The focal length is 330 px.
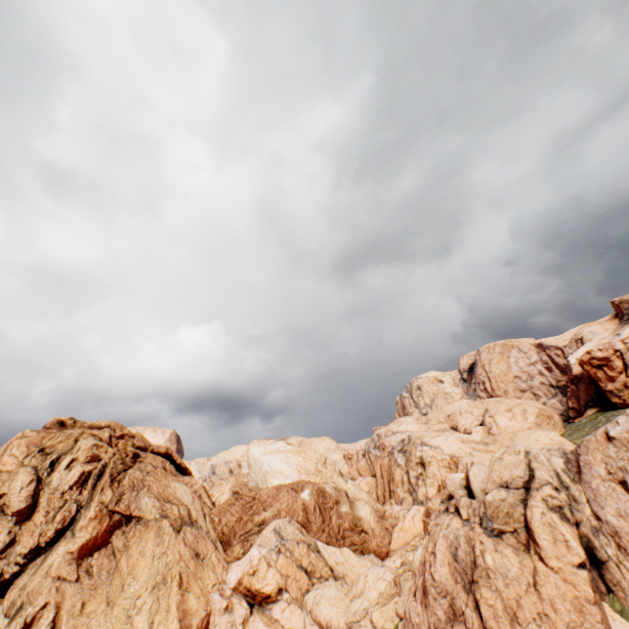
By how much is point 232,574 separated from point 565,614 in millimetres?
32350

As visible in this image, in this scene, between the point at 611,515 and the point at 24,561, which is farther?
the point at 24,561

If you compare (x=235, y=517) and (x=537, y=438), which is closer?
(x=235, y=517)

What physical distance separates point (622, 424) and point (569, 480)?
13.8 ft

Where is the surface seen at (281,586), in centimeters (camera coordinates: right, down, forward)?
(-330, 2729, 3291)

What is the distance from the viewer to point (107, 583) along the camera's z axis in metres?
29.1

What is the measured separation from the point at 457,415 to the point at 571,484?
213ft

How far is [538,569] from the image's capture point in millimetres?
16057

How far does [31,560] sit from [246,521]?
69.0ft

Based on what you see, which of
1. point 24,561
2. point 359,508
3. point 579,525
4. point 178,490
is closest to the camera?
point 579,525

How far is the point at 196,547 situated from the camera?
3541 centimetres

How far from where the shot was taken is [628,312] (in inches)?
2899

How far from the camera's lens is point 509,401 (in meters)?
76.0

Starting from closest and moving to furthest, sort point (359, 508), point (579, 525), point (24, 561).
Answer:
point (579, 525)
point (24, 561)
point (359, 508)

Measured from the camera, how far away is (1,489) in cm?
3020

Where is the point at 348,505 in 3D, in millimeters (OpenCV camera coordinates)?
(4934, 27354, 46768)

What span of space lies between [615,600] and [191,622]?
31.6 m

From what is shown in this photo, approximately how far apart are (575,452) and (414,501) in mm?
49340

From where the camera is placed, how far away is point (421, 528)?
1882 inches

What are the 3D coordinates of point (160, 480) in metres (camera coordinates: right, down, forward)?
(-18.26, 19.86, 39.17)

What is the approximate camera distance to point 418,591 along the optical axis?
20465 mm

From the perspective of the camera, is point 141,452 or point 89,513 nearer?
point 89,513

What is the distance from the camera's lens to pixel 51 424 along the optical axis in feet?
131
